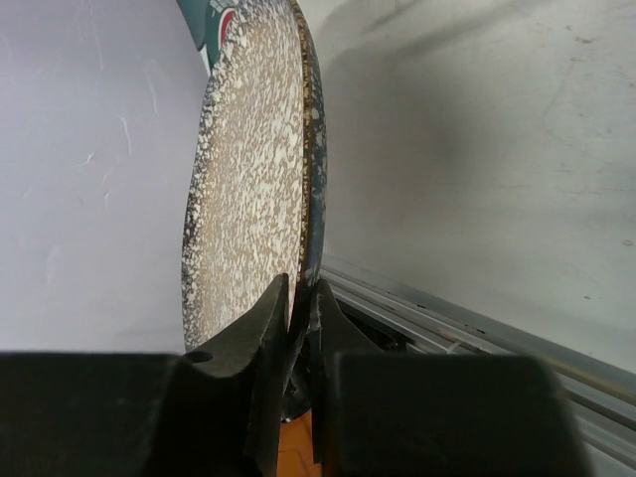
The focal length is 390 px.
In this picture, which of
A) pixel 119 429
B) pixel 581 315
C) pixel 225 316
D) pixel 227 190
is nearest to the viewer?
pixel 119 429

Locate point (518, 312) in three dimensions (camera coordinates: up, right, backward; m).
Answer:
(-0.041, 0.120, -0.233)

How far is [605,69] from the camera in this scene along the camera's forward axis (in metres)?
0.150

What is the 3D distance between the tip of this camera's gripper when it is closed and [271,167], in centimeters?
8.2

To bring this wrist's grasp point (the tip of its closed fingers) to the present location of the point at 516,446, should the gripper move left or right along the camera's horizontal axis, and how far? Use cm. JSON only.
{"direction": "right", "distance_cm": 2.2}

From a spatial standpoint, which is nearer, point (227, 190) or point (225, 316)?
point (225, 316)

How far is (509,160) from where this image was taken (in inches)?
7.81

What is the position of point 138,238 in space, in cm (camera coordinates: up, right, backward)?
(0.9, -30.0, -64.7)

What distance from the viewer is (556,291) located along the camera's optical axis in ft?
0.677

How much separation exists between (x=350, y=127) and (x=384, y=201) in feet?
0.209

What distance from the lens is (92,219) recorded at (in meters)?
0.613

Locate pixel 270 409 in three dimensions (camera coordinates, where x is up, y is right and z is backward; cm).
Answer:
(-4.0, -1.2, -9.4)

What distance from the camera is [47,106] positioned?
564 millimetres

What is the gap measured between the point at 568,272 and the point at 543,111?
3.20 inches

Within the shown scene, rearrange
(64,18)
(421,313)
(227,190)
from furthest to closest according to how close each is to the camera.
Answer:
(64,18) > (421,313) > (227,190)

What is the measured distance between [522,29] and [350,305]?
0.287 metres

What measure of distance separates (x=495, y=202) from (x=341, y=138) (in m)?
0.151

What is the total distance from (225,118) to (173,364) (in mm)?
261

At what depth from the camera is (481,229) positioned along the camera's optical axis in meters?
0.227

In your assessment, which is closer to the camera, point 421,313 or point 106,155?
point 421,313

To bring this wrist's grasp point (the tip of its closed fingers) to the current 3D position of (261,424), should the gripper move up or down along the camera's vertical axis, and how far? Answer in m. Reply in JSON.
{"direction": "down", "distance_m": 0.020}

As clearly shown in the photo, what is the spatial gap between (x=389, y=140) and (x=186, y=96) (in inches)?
19.37

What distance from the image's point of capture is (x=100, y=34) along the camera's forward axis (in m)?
0.578

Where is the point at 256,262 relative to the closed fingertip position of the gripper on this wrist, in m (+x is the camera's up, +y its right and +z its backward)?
(0.006, -0.027, -0.062)

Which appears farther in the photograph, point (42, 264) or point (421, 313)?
point (42, 264)

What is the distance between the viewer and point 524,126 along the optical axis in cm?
18.6

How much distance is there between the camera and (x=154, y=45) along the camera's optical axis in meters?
0.610
